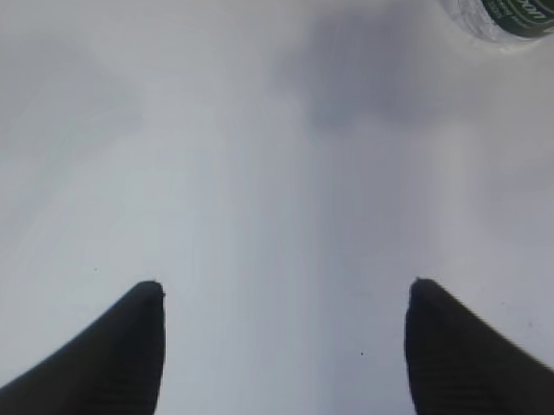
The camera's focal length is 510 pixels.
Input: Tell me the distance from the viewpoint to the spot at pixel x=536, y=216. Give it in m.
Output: 0.295 m
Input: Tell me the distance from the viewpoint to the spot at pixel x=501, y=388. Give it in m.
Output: 0.077 m
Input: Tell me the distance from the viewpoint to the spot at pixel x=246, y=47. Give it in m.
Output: 0.268 m
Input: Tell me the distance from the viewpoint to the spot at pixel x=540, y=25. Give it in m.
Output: 0.236 m
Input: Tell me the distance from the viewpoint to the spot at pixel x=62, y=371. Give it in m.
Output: 0.082 m
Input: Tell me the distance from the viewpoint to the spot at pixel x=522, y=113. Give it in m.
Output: 0.288 m
